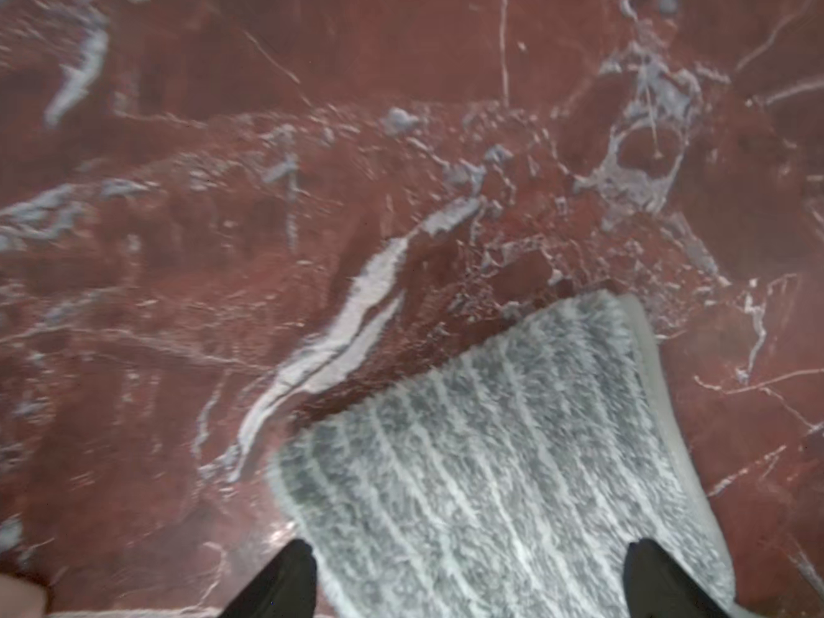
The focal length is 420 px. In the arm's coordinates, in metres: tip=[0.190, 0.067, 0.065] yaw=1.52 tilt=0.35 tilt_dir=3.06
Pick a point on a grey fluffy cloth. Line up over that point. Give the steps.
Grey fluffy cloth: pixel (468, 497)
Going straight down, the gripper lands at: (470, 469)
Error right in the picture: about 0.000 m
Error up in the picture: about -0.010 m
Picture right, in the arm's axes = (cos(yaw), sin(yaw)) = (cos(1.52), sin(1.52)) = (0.051, 0.999)
Picture up, in the arm's axes = (-sin(yaw), cos(yaw)) = (-0.999, 0.051)
Move = error right * picture right + error up * picture up = 0.000 * (0.051, 0.999) + (-0.010) * (-0.999, 0.051) = (0.010, -0.001) m
Goal = tip + move = (0.190, 0.067) + (0.010, -0.001) = (0.200, 0.066) m
Distance to move = sqrt(0.010^2 + (-0.001)^2) = 0.010 m
Lined up before moving (within 0.02 m)? 0.010 < 0.02, so yes
